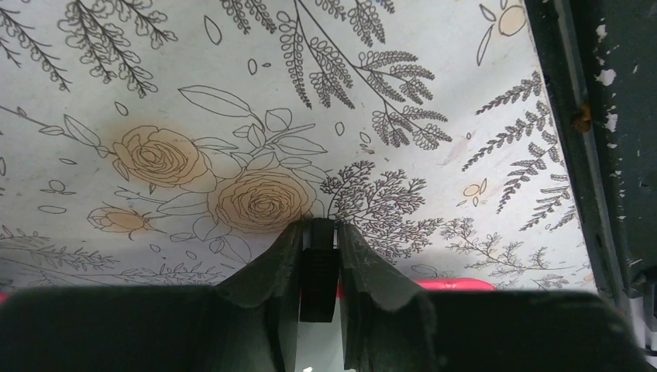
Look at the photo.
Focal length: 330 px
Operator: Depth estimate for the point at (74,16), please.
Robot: Estimated at 7.7 centimeters.
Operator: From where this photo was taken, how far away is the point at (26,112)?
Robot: It's 9.2 centimeters away.
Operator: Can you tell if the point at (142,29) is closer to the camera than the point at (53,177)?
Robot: yep
